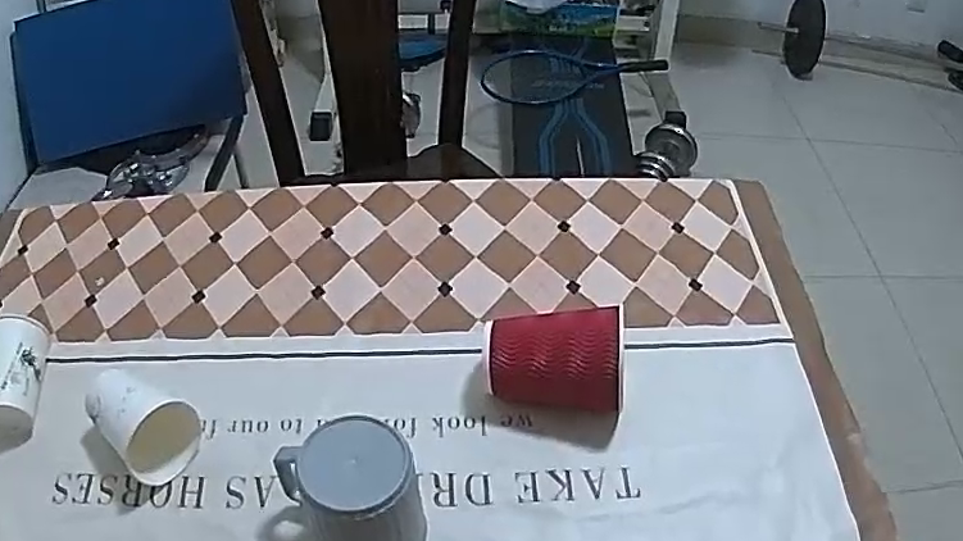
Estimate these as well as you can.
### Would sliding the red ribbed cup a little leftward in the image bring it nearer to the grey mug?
yes

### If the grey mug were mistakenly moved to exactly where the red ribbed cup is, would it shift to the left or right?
right

